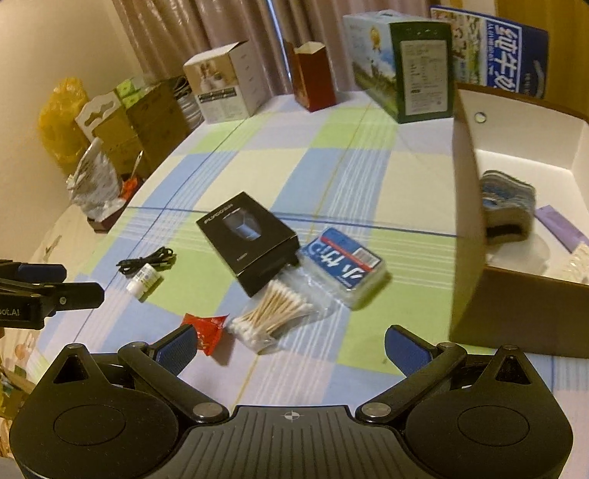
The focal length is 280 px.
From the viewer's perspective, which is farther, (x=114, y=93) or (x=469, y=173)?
(x=114, y=93)

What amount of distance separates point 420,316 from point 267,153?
39.4cm

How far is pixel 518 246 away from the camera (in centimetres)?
24.1

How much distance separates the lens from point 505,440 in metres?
0.036

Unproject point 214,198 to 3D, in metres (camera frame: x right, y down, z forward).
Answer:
(-0.134, -0.069, 0.465)

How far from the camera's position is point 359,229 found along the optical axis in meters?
0.347

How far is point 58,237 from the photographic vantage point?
1.170 metres

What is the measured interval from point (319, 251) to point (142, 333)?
0.240 m

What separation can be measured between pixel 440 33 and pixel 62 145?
5.605 ft

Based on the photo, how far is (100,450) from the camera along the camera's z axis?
0.034m

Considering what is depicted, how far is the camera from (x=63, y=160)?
1190 millimetres

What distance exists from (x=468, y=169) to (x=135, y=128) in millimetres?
1247

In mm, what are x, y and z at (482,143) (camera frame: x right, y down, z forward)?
(309, -163, 381)

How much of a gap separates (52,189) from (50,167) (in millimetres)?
134

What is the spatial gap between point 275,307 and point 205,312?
94mm

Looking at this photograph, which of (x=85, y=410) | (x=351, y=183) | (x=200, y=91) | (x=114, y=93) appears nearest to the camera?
(x=85, y=410)

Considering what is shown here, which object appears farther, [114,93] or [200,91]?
[114,93]

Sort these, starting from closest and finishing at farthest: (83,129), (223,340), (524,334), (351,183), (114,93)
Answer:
(524,334) < (223,340) < (351,183) < (83,129) < (114,93)

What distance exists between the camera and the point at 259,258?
0.295 m

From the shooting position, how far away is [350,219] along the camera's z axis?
1.187 feet

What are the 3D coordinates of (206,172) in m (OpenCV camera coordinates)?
(-0.170, -0.132, 0.531)

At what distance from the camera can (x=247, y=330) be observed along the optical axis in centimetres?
26.2
